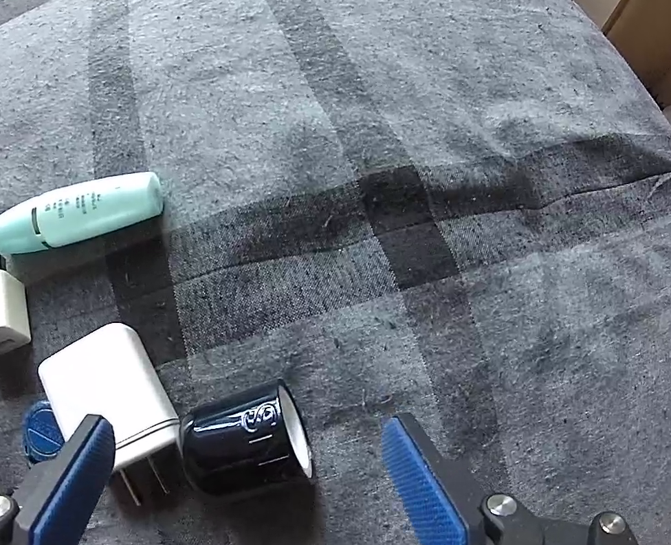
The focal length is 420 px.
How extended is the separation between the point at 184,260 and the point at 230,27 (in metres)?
0.155

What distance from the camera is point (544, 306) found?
0.573ft

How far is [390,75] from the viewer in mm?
214

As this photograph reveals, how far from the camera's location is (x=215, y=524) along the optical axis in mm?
136

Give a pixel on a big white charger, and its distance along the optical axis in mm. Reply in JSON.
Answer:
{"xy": [109, 387], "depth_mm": 132}

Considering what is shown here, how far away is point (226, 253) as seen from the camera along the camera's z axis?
0.169m

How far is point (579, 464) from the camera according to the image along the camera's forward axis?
153 millimetres

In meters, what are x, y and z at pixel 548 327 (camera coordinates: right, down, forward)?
(0.096, 0.022, 0.172)

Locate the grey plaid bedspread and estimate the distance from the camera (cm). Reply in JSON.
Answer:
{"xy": [329, 139], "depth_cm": 19.3}

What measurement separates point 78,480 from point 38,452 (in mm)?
94

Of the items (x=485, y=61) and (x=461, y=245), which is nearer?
(x=461, y=245)

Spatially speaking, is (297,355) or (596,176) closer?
(297,355)

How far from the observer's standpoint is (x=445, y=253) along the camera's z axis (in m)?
0.180

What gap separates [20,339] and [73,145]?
0.106m

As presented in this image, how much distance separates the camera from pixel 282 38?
0.219 meters

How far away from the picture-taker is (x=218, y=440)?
4.79 inches

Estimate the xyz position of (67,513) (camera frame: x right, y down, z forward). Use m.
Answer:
(-0.053, 0.049, 0.064)

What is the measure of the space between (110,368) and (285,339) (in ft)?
0.220

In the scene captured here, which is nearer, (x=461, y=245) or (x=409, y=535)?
(x=409, y=535)
